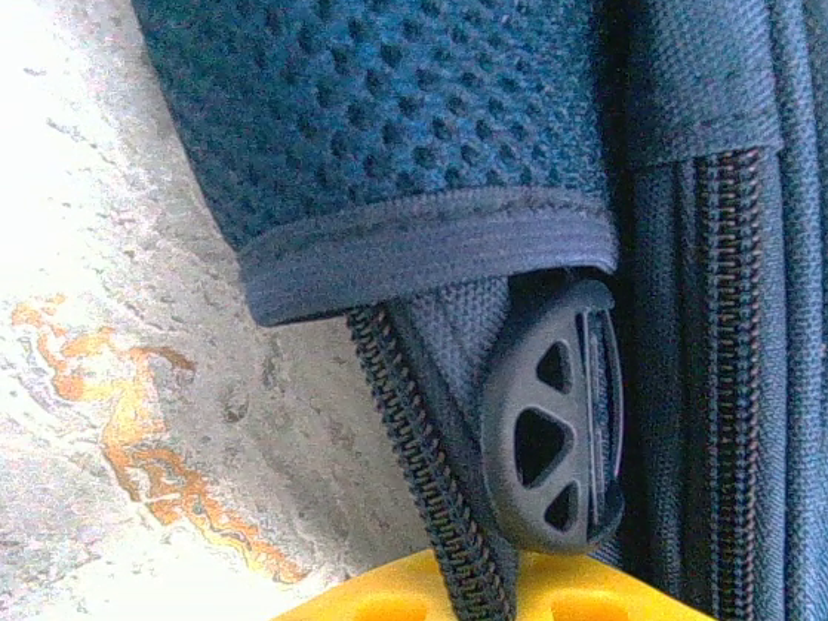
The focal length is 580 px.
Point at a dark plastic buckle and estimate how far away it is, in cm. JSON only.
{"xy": [551, 433], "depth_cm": 7.3}
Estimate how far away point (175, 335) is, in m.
0.105
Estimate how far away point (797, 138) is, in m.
0.078
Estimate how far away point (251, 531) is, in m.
0.114
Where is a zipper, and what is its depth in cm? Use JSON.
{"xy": [729, 177], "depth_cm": 7.9}
